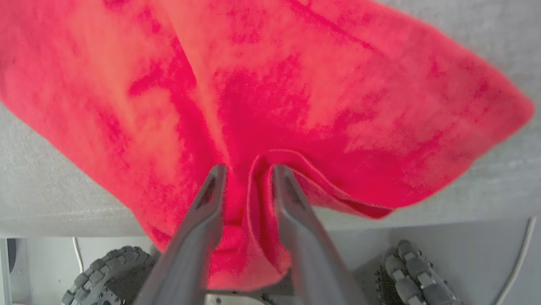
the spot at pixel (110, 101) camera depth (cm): 15
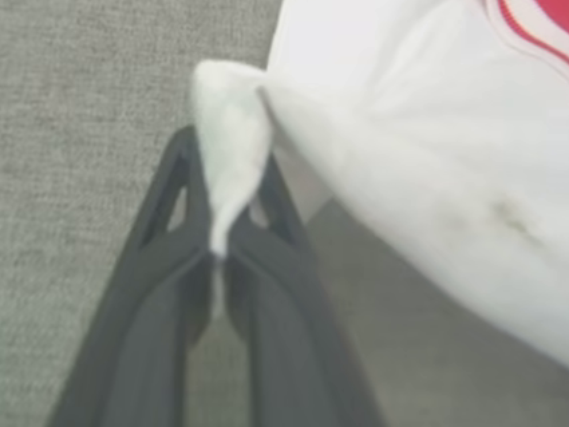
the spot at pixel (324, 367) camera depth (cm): 7
